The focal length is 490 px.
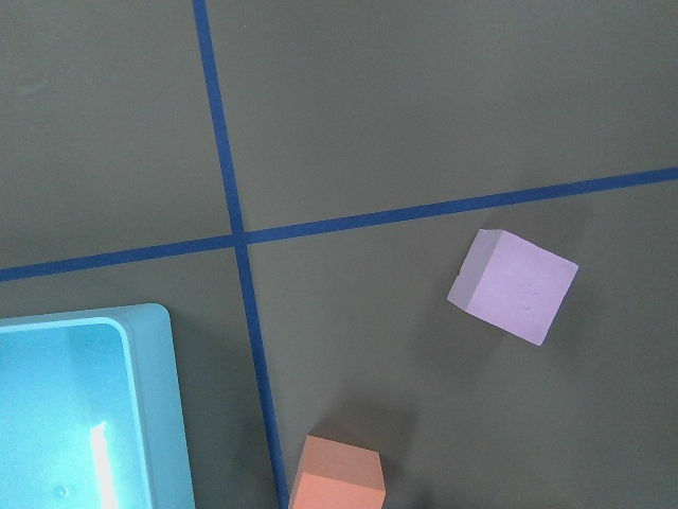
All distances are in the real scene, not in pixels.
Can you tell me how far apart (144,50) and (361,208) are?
21.0 centimetres

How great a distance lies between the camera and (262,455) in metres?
0.414

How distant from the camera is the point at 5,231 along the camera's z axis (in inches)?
15.56

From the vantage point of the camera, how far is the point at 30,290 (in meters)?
0.400

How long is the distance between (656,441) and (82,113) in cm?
54.6

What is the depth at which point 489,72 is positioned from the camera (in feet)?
1.273

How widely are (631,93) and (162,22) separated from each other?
375 millimetres

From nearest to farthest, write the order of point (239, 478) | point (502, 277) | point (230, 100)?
1. point (502, 277)
2. point (230, 100)
3. point (239, 478)

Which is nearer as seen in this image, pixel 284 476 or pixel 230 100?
pixel 230 100

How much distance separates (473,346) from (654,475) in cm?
19.6

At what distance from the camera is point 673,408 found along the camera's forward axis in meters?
0.415

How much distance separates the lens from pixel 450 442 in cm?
41.5

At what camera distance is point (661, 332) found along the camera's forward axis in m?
0.409

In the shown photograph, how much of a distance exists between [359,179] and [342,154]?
0.080ft

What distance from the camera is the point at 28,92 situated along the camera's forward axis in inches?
15.19

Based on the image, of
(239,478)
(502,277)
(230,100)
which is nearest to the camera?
(502,277)

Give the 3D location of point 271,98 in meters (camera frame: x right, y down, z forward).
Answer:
(-0.053, -0.125, 0.388)

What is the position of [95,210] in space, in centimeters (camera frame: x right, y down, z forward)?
(-19.5, -3.7, 39.4)

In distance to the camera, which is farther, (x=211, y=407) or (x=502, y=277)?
(x=211, y=407)

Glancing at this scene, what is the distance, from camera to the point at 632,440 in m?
0.416

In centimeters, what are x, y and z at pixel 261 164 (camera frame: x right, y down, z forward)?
(-6.2, -7.3, 39.3)

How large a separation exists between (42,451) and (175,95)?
311 millimetres

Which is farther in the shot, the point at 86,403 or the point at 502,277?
the point at 86,403
